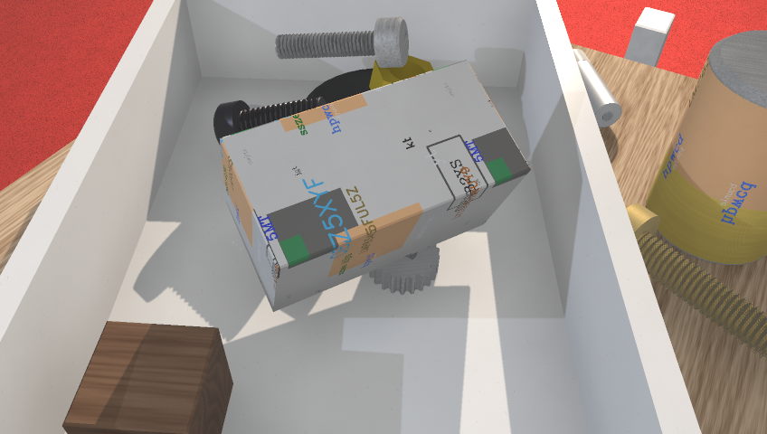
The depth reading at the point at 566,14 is 2293 millimeters.
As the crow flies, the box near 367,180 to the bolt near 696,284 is 179 millimeters.
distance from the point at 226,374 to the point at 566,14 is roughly 2262 millimeters
